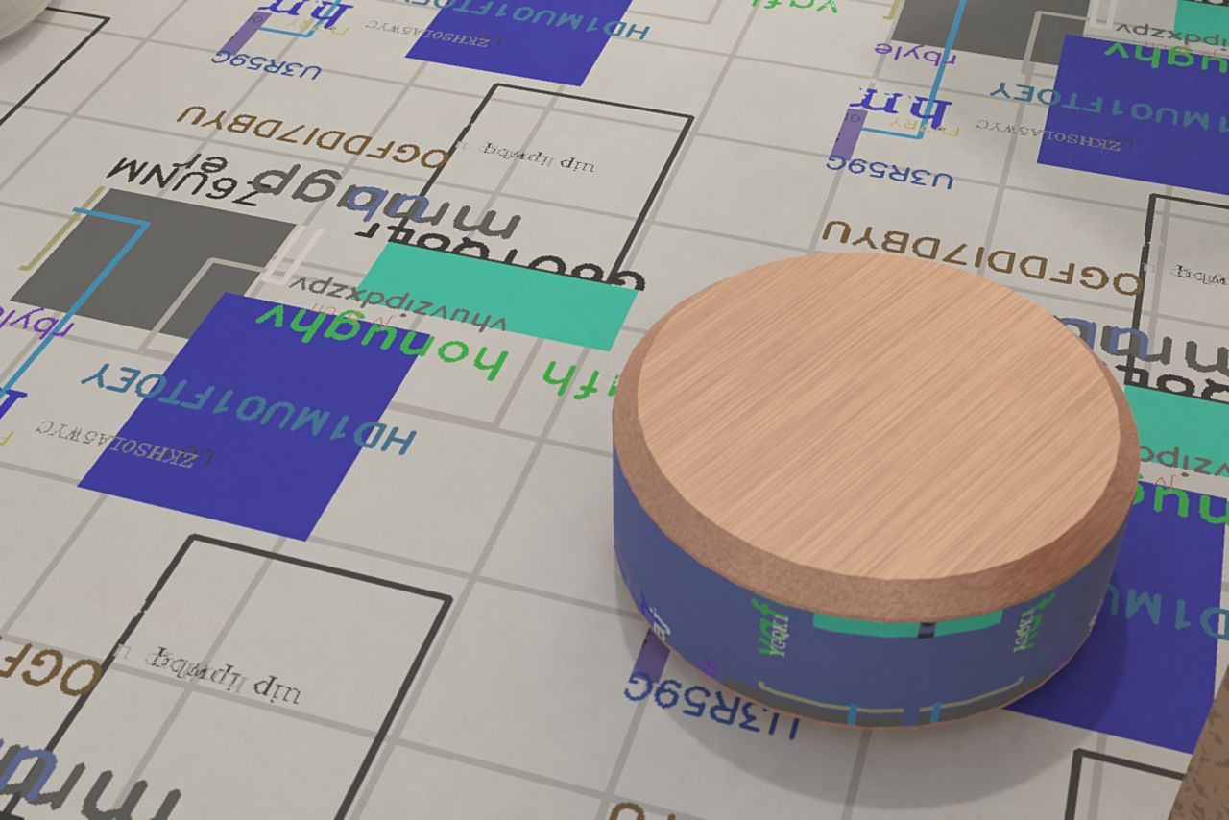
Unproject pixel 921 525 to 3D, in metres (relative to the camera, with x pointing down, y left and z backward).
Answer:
(0.017, -0.046, -0.249)

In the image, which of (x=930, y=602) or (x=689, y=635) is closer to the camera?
(x=930, y=602)

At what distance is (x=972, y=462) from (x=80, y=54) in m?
0.262

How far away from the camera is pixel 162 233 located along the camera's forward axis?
36.0cm

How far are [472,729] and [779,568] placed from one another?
58mm

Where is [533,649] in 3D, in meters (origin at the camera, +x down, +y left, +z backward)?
(0.040, 0.013, -0.277)

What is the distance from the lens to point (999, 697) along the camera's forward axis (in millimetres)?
260

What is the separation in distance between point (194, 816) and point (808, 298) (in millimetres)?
131

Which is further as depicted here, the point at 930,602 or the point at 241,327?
the point at 241,327

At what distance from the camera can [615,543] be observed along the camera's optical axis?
0.284 meters

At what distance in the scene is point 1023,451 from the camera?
0.855 ft

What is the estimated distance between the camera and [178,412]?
31.9cm

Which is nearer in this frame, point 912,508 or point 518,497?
point 912,508

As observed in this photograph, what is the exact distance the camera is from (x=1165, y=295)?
343mm

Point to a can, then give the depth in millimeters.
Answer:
(869, 489), 255 millimeters

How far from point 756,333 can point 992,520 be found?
0.178 feet

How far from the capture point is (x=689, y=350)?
278 mm

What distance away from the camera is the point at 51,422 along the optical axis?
31.7cm
